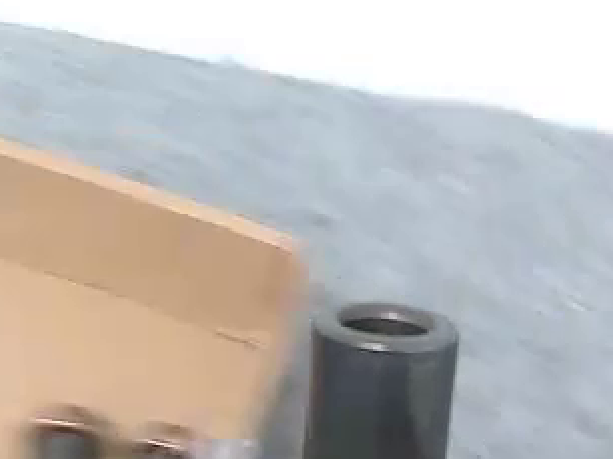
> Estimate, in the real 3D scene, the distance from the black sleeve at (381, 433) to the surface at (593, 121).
346 mm
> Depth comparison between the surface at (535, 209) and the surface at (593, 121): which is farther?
the surface at (593, 121)
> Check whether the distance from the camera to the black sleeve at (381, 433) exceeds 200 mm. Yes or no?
no
